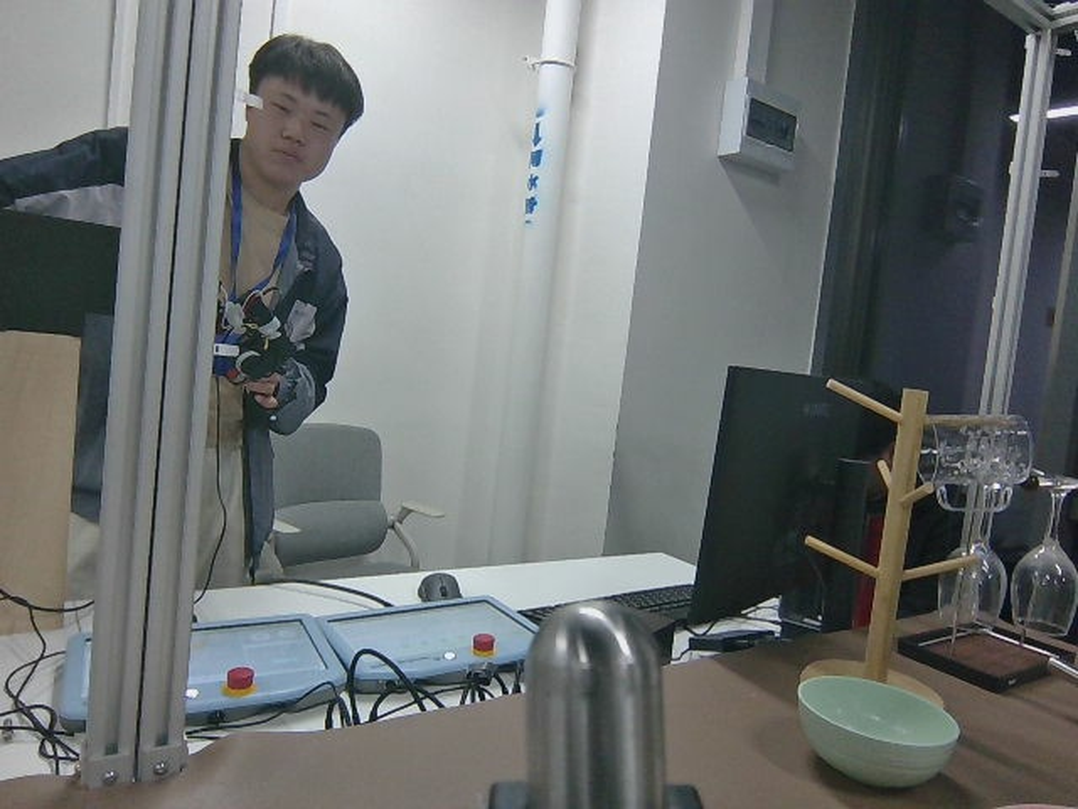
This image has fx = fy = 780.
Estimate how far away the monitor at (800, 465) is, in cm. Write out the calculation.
Real size: about 31.8 cm
Opposite edges: (780, 595), (815, 376)
Size in pixels = sqrt((815 - 780)^2 + (595 - 376)^2) = 222 px
Depth = focal length * real size / size in pixels = 780 * 31.8 / 222 = 111.7 cm
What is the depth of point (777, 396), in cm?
102.5
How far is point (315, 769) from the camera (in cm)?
60.0
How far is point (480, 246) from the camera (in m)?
2.868
